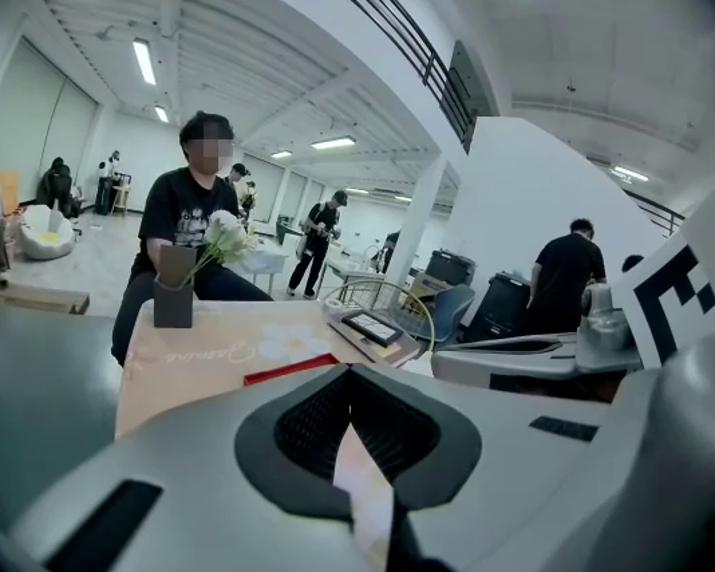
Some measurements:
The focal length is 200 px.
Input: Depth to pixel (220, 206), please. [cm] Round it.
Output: 75 centimetres.
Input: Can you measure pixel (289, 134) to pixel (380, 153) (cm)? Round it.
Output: 202 centimetres.
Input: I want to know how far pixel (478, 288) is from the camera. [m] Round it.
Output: 2.61 metres.
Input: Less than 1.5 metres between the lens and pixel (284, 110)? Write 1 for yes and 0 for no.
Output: 0
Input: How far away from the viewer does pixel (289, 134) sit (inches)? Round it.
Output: 137 inches.
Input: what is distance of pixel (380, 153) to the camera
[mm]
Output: 3576 millimetres.
